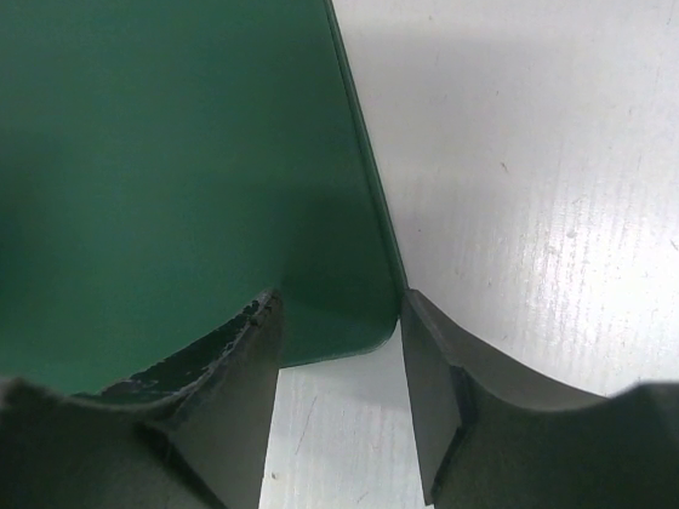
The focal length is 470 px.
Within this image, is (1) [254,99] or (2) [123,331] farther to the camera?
(2) [123,331]

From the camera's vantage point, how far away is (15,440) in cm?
3.5

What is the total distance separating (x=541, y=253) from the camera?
140 mm

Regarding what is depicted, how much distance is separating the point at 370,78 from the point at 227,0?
0.055 meters

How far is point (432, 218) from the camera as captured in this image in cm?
14.7

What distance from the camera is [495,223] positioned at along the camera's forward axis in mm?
142

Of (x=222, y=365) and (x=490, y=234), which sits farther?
(x=490, y=234)

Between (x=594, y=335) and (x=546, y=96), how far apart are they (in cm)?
7.2

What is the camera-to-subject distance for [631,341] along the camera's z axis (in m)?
0.136

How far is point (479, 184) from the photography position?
5.59 inches

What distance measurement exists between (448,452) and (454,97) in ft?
0.333

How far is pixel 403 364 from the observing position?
0.507ft

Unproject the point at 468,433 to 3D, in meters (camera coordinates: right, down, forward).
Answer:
(0.019, 0.027, 0.071)

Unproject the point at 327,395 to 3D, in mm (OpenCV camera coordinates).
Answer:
(-4, 48, 162)

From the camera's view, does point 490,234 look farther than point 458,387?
Yes

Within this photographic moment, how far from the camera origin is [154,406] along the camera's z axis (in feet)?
0.185

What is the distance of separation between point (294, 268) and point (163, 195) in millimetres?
55
